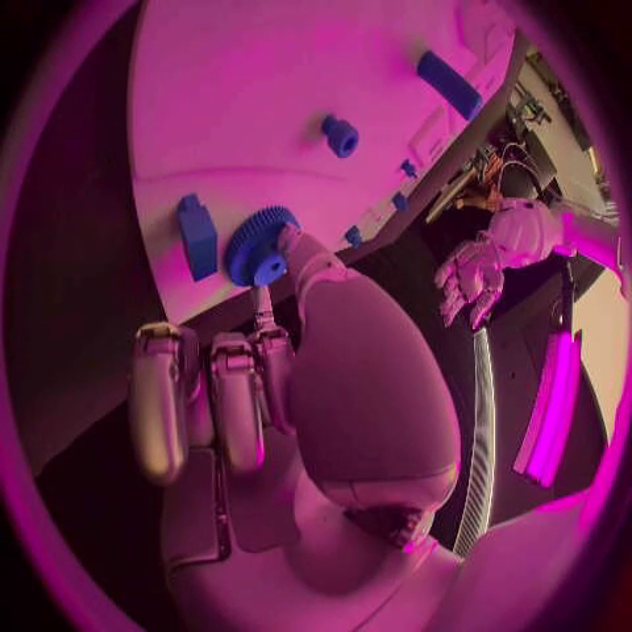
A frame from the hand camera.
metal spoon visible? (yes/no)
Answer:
No.
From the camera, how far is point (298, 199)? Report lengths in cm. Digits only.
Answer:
12.0
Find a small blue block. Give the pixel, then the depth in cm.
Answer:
(198, 236), 5.7 cm
